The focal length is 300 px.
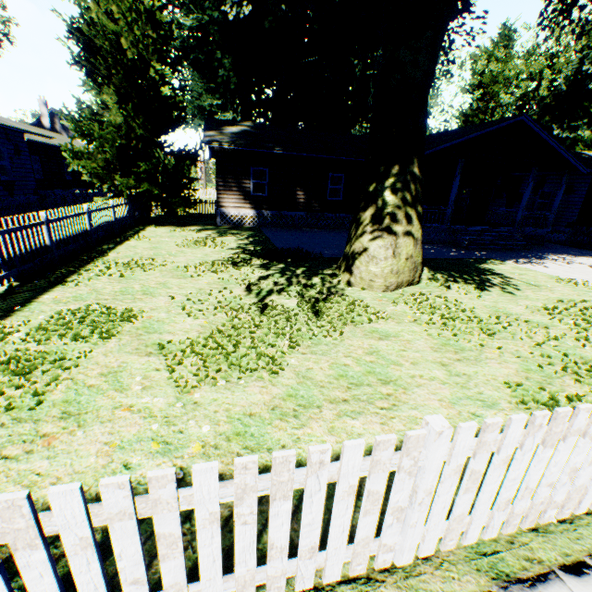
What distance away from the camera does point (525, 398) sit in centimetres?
408

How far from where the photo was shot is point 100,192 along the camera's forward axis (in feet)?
114

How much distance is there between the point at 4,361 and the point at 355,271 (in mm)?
7420

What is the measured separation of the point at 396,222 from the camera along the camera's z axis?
822cm

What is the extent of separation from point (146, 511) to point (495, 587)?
237 centimetres

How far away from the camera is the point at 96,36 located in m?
13.8

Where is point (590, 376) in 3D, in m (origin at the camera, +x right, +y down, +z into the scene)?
(4.71, 1.28, 4.73)

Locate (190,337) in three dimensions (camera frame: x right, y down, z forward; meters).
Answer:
(-1.86, 0.72, 5.20)

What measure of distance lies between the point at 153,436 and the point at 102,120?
17.5 meters

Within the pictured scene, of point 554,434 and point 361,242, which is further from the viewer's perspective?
point 361,242

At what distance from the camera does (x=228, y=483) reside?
155 cm

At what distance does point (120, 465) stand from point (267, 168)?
17.9 metres

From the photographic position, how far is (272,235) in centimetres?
1638

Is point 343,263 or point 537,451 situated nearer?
point 537,451

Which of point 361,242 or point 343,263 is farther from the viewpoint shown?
point 343,263

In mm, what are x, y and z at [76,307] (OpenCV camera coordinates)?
(-4491, 236, 6051)

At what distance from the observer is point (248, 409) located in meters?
3.62

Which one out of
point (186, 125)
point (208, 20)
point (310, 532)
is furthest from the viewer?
point (186, 125)

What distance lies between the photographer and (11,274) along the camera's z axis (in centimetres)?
688

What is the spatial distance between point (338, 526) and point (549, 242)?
1049 inches

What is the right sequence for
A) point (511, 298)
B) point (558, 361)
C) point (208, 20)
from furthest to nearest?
point (208, 20)
point (511, 298)
point (558, 361)

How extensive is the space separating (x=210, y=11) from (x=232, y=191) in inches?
1011

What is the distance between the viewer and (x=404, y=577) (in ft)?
6.73
